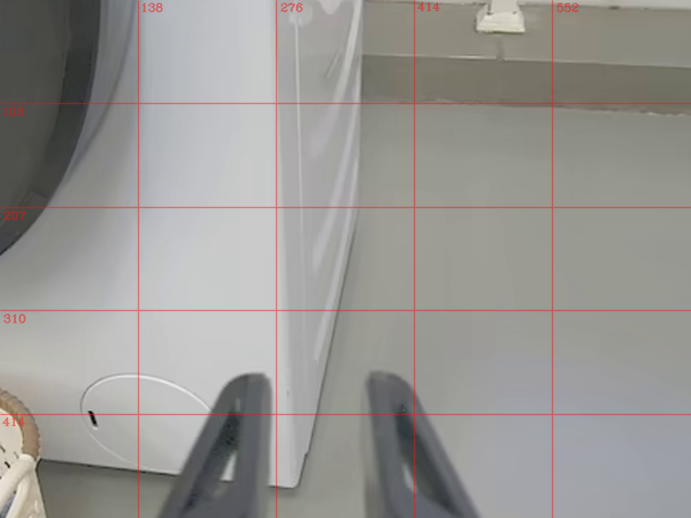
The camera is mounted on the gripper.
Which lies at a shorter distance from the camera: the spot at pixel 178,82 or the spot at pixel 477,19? Should be the spot at pixel 178,82.
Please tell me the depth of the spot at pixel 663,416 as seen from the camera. It's 26 in away.
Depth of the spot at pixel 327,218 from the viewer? 23 in from the camera.
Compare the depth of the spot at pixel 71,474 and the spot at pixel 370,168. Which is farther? My answer is the spot at pixel 370,168.
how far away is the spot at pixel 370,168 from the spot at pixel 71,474 21 in
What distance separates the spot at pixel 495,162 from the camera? 40 in, roughly.
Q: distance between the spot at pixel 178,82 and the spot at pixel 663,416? Straight line: 19 in.
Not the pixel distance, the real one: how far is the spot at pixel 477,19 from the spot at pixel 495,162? Approximately 11 in.
